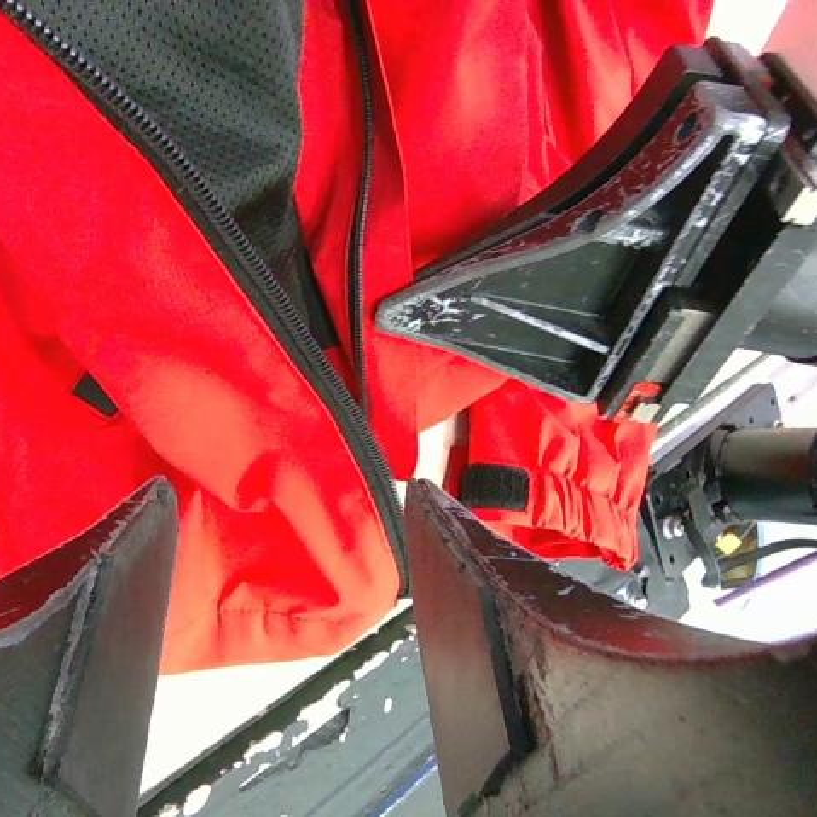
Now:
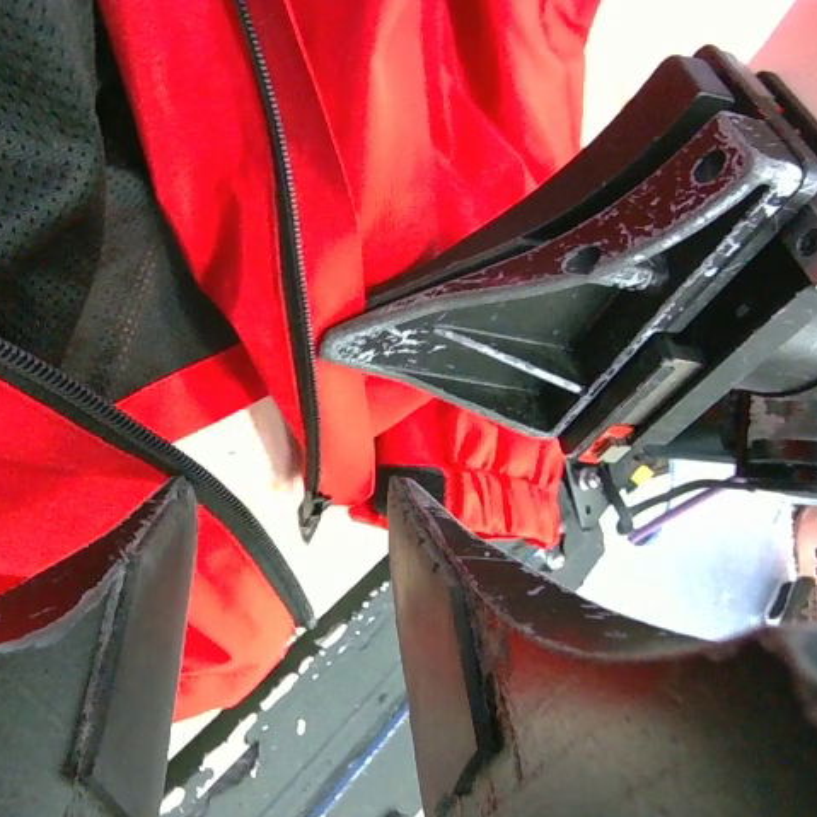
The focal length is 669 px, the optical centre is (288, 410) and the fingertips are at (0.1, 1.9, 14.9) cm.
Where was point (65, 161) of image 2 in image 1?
[277, 143]
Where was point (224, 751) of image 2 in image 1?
[318, 708]
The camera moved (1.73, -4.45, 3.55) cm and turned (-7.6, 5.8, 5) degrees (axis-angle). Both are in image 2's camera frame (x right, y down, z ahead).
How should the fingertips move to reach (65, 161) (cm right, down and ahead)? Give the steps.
Match in image 1: (277, 143)
Lens distortion: small
Corrected for the turn = (277, 143) rotated by (7.6, -5.8, -5) degrees = (177, 36)
Disparity in y = 36 - 161 = -125 px
Pixels from centre = 36 - 410 = -374 px
Depth = (focal length × move down - pixels from centre × move ahead) / disparity = (669 × (-4.45) - (-374) × 3.55) / (-125) = (-2977.05 - (-1327.7)) / (-125) = -1649.35 / (-125) = 13.2 cm
Right of the camera = (x - centre x) × depth / focal length = (65 - 288) × 13.2 / 669 = -4.4 cm
Down from the camera = (y - centre y) × depth / focal length = (161 - 410) × 13.2 / 669 = -4.9 cm
From the fingertips = (right, down, depth) - fingertips = (-4.4, -4.9, 13.2) - (0.1, 1.9, 14.9) = (-4.5, -6.8, -1.7) cm
Would the fingertips close on that exact spot? no
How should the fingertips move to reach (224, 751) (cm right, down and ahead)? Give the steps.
Match in image 1: (318, 708)
Lens distortion: small
Corrected for the turn = (318, 708) rotated by (7.6, -5.8, -5) degrees = (271, 606)
Disparity in y = 606 - 751 = -145 px
Pixels from centre = 606 - 410 = 196 px
Depth = (focal length × move down - pixels from centre × move ahead) / disparity = (669 × (-4.45) - 196 × 3.55) / (-145) = (-2977.05 - 695.8) / (-145) = -3672.85 / (-145) = 25.3 cm
Right of the camera ≈ -2.5 cm
Down from the camera ≈ 13.0 cm
From the fingertips = (right, down, depth) - fingertips = (-2.5, 13.0, 25.3) - (0.1, 1.9, 14.9) = (-2.6, 11.1, 10.4) cm
Would the fingertips close on that exact spot? no
